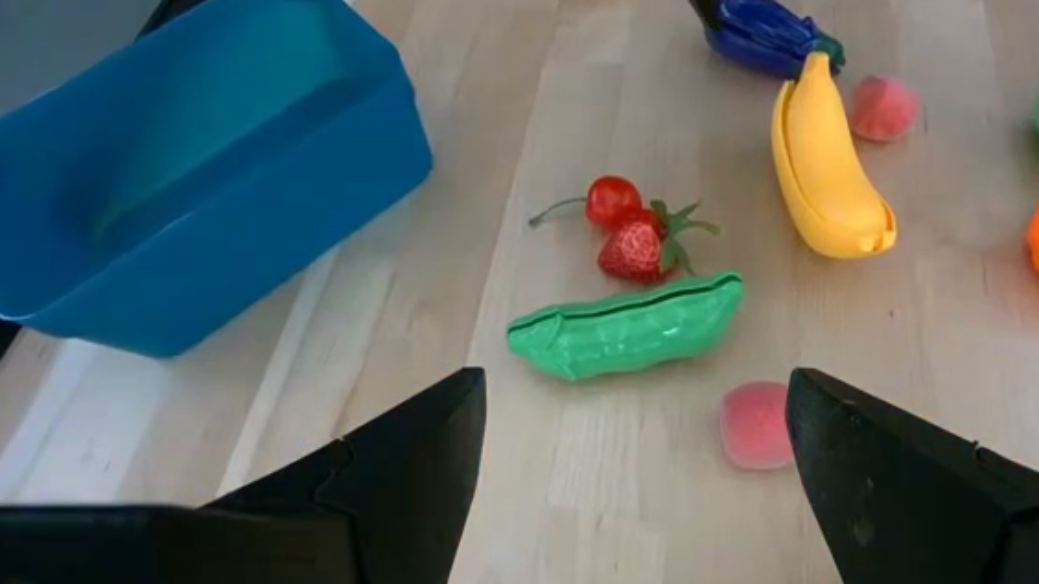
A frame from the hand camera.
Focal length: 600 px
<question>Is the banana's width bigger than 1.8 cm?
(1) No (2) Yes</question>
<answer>2</answer>
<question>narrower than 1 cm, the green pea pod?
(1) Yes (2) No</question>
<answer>2</answer>
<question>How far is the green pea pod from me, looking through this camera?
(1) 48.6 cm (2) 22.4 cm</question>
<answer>2</answer>
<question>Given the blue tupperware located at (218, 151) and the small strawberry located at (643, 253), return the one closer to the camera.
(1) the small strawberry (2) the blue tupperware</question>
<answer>1</answer>
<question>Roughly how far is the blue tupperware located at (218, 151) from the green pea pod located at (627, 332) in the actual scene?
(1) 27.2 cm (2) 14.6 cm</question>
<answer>1</answer>
